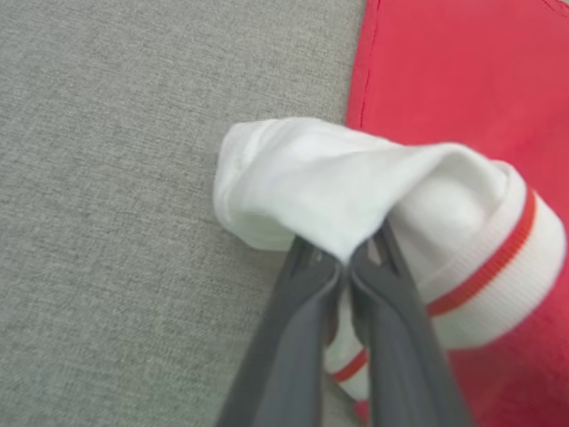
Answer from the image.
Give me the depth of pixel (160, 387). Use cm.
Around 13.2 cm.
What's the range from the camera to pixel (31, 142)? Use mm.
Around 162 mm.
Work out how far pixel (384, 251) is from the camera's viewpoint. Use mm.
Around 89 mm.
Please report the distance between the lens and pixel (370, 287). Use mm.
Around 76 mm.
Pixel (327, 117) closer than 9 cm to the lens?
No.
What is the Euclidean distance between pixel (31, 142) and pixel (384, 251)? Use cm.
Around 13.1 cm.
